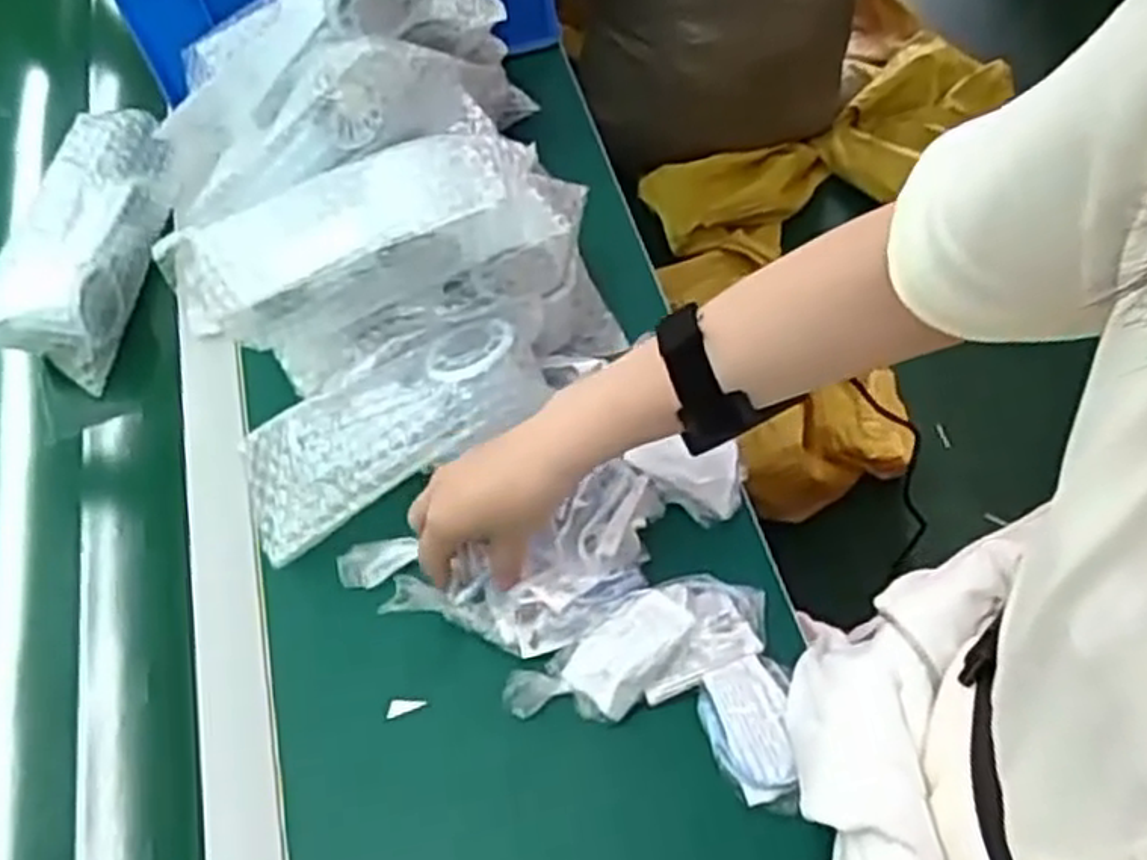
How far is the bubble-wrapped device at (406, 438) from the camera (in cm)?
61.5
